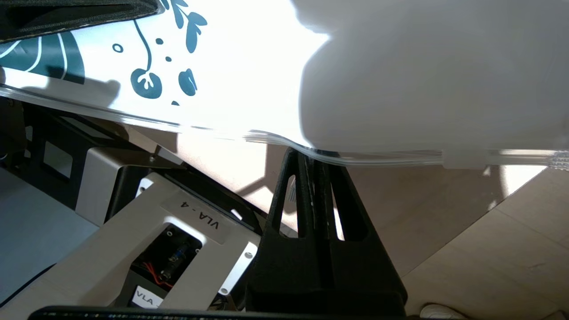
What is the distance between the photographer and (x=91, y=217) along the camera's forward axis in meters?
0.455

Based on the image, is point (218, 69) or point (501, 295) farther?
point (501, 295)

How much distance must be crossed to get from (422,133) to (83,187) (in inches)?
18.91

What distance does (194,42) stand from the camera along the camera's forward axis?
0.146 metres

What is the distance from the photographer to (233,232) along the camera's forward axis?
40.6 cm

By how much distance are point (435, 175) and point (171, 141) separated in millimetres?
164

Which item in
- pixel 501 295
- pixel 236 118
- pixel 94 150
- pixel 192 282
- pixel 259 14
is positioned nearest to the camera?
pixel 259 14

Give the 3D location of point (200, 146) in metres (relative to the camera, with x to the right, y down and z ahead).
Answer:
(-0.057, -0.009, 0.190)

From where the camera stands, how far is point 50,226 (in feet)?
3.113

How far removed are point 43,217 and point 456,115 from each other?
3.921 feet

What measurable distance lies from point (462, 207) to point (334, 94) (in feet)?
0.305

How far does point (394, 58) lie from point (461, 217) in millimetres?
95

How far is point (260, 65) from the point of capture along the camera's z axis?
0.472 feet

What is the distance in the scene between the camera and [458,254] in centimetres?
103.4

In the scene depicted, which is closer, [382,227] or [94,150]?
[382,227]

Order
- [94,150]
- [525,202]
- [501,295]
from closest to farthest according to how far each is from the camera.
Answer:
[94,150] < [525,202] < [501,295]

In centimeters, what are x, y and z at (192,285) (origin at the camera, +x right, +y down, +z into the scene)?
(-10.5, 13.9, 31.7)

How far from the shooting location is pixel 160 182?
0.413 meters

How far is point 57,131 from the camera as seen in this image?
1.355ft

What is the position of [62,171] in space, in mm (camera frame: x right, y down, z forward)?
(-354, 17, 448)

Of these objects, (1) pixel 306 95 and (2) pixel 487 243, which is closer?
(1) pixel 306 95

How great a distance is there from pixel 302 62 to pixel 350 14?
0.029 metres

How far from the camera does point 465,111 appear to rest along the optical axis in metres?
0.131
